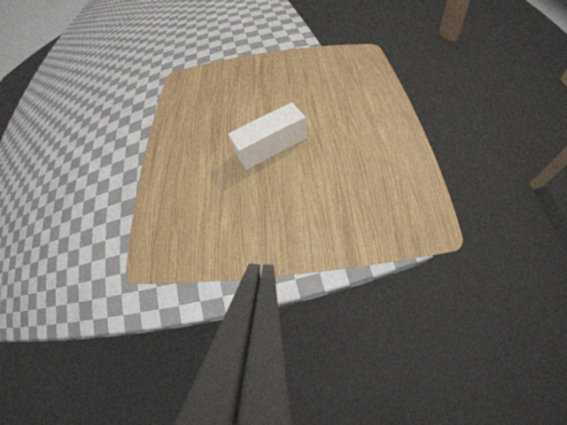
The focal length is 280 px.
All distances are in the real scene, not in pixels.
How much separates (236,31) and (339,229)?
0.523m

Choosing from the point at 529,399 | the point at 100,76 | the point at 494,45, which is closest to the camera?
the point at 100,76

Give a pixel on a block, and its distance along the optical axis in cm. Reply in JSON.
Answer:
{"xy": [268, 135], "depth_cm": 34.4}

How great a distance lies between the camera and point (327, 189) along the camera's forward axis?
1.158 ft

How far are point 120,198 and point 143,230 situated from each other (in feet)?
0.263

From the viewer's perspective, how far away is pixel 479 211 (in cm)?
107.1

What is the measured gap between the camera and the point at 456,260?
997 mm

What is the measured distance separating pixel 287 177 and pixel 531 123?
6.236 ft

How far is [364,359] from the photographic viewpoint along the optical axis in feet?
2.925

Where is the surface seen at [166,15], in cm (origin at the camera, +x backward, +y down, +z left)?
(-66.9, -61.0, 36.0)

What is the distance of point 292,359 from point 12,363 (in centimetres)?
169.4

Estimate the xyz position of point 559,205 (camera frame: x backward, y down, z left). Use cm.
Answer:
(-101.4, -3.7, -151.7)

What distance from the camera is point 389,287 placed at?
993 mm

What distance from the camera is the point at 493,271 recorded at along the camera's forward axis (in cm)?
95.2

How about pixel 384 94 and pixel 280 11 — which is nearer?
pixel 384 94

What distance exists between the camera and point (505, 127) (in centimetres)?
125.2

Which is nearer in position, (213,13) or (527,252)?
(213,13)

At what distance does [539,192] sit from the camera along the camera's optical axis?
1.064 metres
